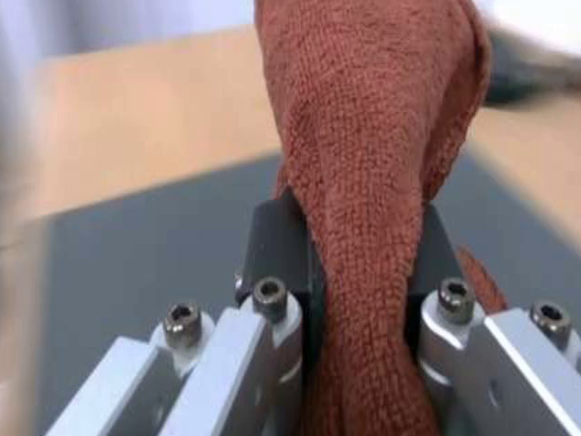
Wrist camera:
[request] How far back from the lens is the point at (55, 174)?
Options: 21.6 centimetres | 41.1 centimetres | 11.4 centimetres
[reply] 41.1 centimetres
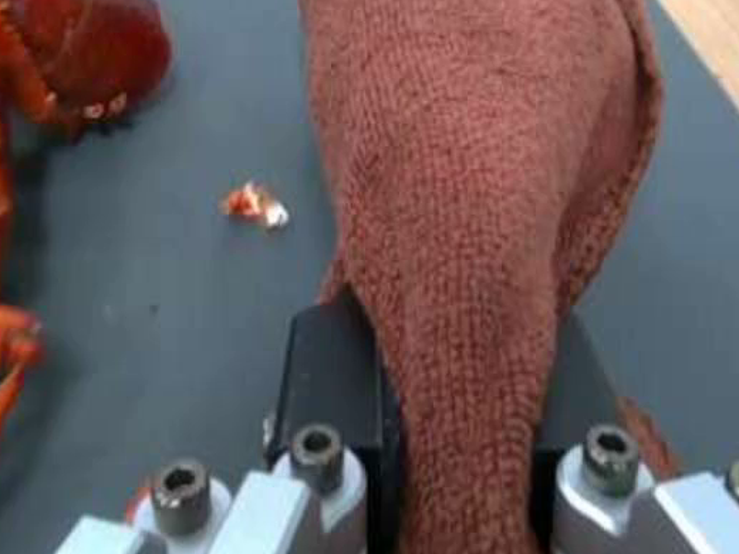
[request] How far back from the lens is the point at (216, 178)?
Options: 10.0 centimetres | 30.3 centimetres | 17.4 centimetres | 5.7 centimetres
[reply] 17.4 centimetres
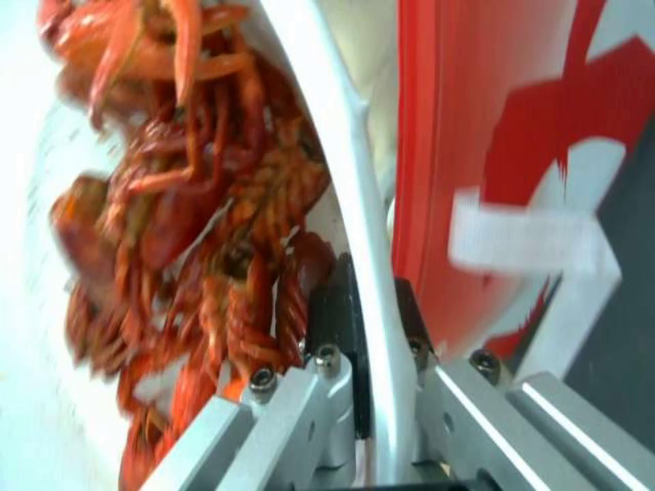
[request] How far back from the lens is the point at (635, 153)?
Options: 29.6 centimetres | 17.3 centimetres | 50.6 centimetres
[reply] 29.6 centimetres
